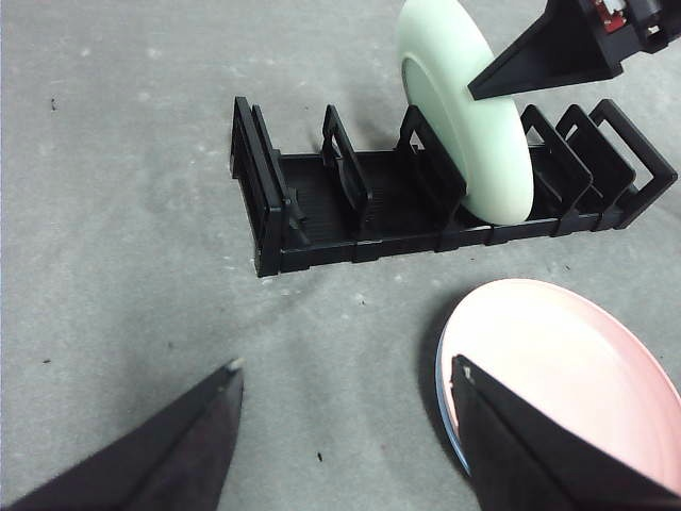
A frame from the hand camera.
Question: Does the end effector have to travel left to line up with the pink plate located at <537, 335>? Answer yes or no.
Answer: No.

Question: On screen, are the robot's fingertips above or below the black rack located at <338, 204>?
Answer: Below.

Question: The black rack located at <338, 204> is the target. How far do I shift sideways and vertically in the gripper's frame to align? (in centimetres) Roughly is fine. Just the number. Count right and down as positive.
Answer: [-1, 4]

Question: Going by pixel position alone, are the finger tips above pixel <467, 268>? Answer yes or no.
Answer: No.

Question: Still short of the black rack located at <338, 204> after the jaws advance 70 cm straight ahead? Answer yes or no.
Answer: No.

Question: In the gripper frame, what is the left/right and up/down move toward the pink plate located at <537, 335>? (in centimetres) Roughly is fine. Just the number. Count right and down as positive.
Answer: [16, 13]

